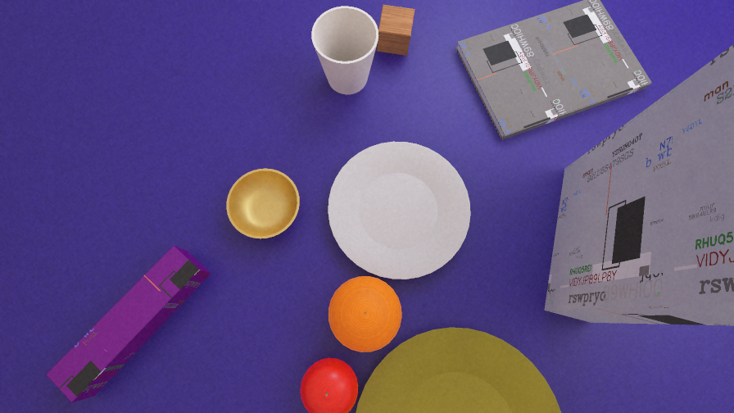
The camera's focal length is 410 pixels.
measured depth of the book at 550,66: 0.584 m
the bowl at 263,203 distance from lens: 0.537 m
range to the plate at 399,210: 0.537 m
